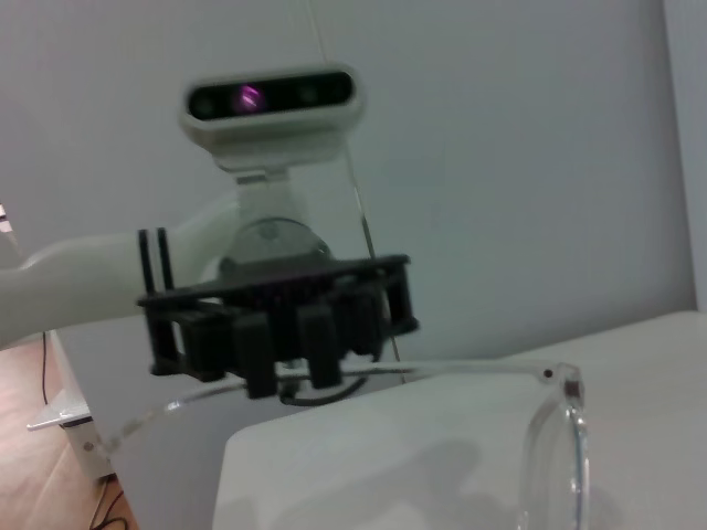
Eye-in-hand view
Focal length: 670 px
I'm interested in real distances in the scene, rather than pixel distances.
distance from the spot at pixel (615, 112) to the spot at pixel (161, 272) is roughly 0.570 m
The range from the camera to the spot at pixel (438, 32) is 0.727 m.
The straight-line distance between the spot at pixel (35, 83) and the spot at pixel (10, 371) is 2.683 m.
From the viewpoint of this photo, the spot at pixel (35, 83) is 0.713 m away.
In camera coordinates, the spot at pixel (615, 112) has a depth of 0.761 m.
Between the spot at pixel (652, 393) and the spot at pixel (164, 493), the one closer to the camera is the spot at pixel (652, 393).
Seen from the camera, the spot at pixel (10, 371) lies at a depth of 3.010 m.
